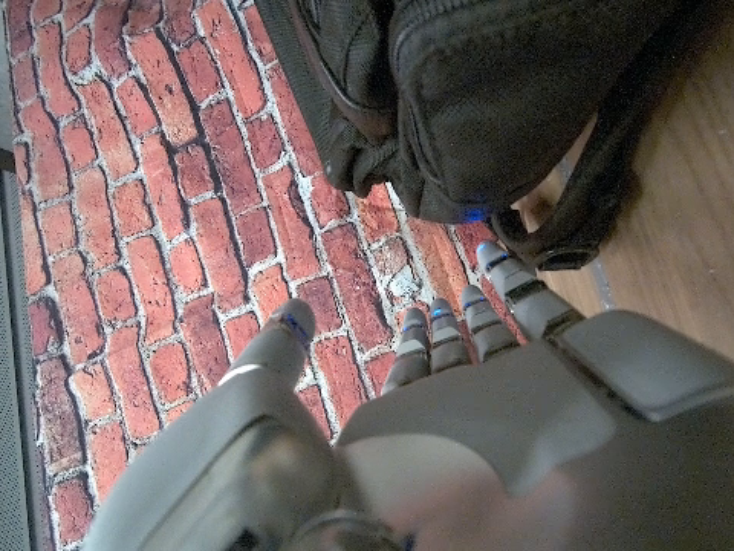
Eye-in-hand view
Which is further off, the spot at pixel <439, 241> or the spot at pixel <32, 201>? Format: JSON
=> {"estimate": "spot at pixel <32, 201>"}
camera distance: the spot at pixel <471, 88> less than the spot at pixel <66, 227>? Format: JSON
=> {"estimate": true}
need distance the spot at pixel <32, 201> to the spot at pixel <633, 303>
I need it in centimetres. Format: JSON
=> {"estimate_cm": 94.2}
